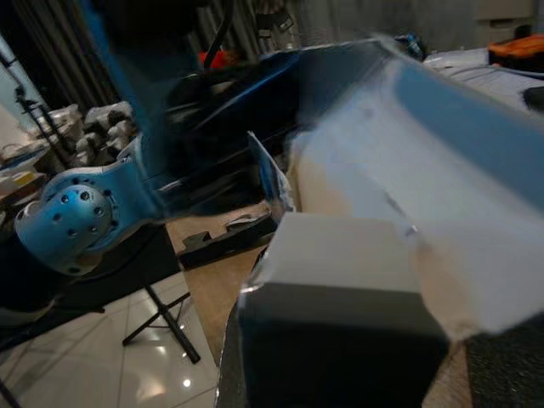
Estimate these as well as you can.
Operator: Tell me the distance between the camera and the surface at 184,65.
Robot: 16.9 cm
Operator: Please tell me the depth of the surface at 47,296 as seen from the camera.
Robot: 22.4 cm
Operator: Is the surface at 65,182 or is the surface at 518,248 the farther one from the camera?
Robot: the surface at 65,182
